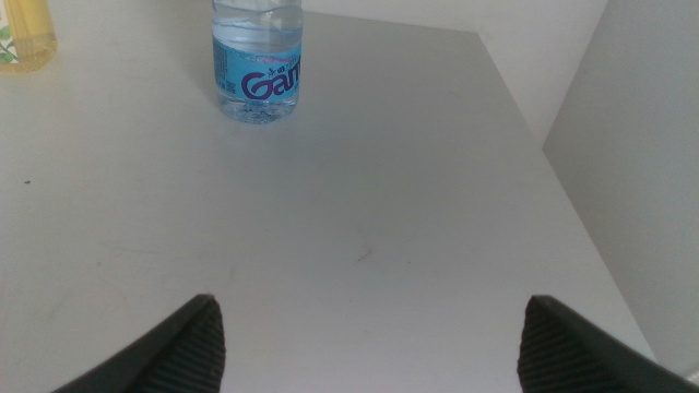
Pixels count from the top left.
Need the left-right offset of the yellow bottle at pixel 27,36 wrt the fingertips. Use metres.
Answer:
0.271 metres left
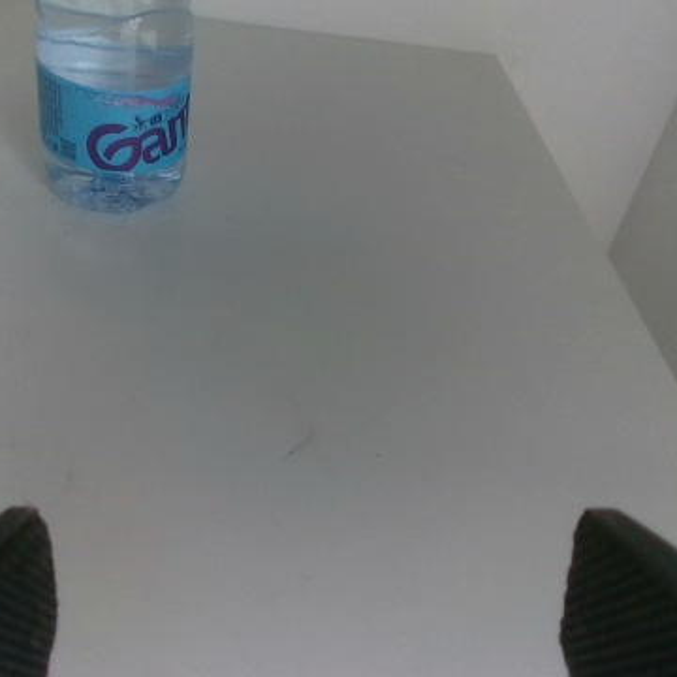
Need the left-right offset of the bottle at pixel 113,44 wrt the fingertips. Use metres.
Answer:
0.070 metres left
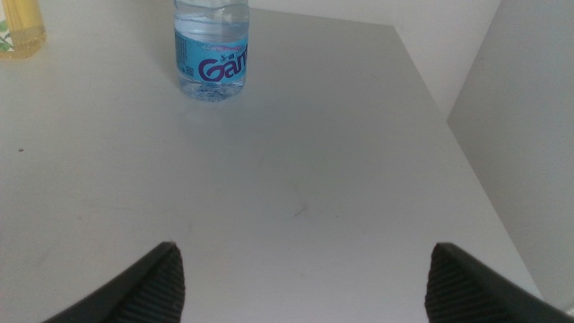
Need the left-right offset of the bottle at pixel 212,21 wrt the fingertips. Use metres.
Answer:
0.070 metres left
